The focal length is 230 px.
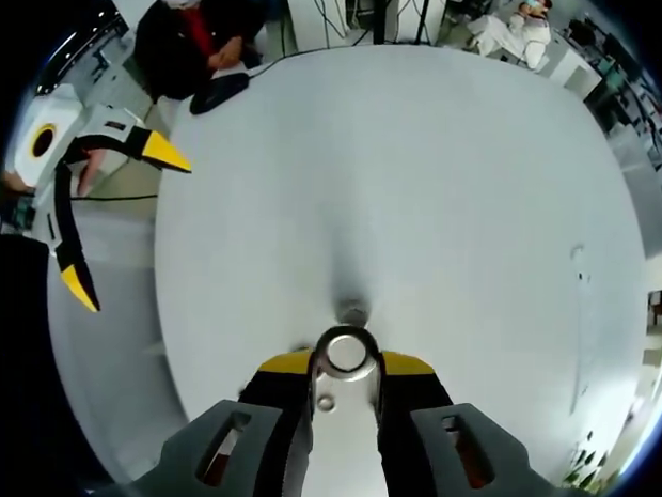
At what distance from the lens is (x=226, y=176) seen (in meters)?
0.245

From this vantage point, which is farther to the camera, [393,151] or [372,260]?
[393,151]

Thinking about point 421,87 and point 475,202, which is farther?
point 421,87

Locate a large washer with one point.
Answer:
(345, 352)

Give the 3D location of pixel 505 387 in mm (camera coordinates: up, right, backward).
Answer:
(-158, 199, -163)

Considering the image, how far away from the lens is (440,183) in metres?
0.219

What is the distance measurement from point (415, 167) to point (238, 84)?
0.987 ft

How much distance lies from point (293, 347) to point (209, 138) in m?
0.297

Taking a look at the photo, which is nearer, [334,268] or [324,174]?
[334,268]

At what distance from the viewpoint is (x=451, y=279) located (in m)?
0.197

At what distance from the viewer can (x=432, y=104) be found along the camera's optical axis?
0.800ft

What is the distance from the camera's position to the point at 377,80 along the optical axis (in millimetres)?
260

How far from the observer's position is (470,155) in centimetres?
22.3

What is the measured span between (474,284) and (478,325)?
0.140 ft

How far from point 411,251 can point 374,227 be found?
0.043m

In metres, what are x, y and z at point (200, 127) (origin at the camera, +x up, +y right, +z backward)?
(0.190, -0.206, -0.274)

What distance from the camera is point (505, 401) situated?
0.158m

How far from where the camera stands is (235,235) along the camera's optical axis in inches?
8.97
